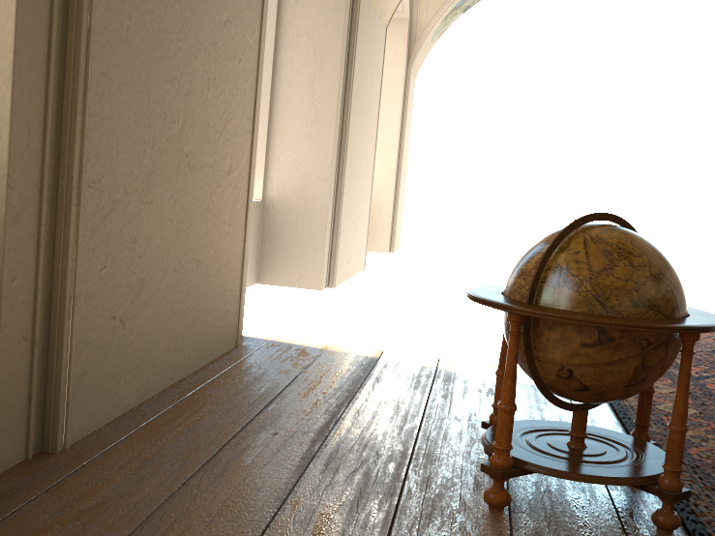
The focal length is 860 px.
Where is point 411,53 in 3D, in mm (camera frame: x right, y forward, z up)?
(1227, 19349, 4844)

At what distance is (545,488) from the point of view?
4.41m

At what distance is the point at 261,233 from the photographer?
11738 millimetres

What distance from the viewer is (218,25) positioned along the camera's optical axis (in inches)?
239

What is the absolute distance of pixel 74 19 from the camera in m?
4.12

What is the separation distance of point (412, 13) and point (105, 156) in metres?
15.6

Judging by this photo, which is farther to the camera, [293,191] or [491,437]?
[293,191]

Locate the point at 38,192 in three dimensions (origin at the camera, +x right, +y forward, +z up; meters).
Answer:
(-1.50, 4.06, 0.36)

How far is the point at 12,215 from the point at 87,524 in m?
1.40

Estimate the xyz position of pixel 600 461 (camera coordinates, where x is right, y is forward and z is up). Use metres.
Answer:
(1.18, 4.15, -0.94)

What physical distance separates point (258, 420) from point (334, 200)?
691 centimetres

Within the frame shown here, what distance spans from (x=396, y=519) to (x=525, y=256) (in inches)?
55.6

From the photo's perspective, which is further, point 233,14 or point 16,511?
point 233,14

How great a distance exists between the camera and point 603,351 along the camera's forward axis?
3897mm

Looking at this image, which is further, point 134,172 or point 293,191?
point 293,191

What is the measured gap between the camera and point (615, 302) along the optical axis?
387 centimetres

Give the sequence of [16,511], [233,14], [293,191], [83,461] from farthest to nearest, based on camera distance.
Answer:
[293,191], [233,14], [83,461], [16,511]

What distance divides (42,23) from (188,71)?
1.68m

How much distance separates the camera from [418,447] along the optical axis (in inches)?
194

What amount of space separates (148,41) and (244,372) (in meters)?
2.59

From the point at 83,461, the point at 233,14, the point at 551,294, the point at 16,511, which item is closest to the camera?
the point at 16,511

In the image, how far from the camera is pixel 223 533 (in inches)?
139

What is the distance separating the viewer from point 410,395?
6.17 m
